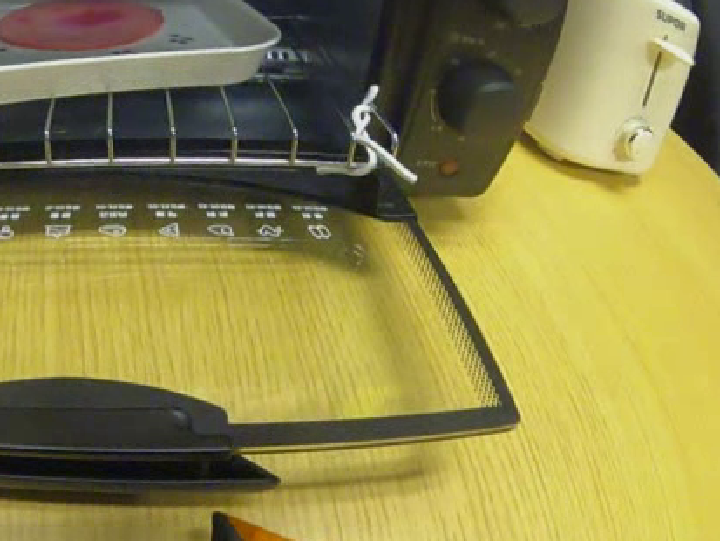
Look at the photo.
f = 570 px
Question: which one is more distant the surface at x=401, y=339 or the surface at x=81, y=405
Answer: The surface at x=401, y=339.

Question: The surface at x=401, y=339 and the surface at x=415, y=9: distance?
Answer: About 14.4 centimeters.

Question: I'd like the distance from the camera to the surface at x=415, y=9.
Answer: About 20.3 centimeters.

Question: Let me check the distance from the surface at x=475, y=4 to the surface at x=347, y=152.
Answer: About 9.0 centimeters.

Question: Give me the range from the camera to the surface at x=347, y=152.
Answer: About 22.3 centimeters.

Question: What's the z-distance of the surface at x=475, y=4 from the camera?
Answer: About 20.2 centimeters.

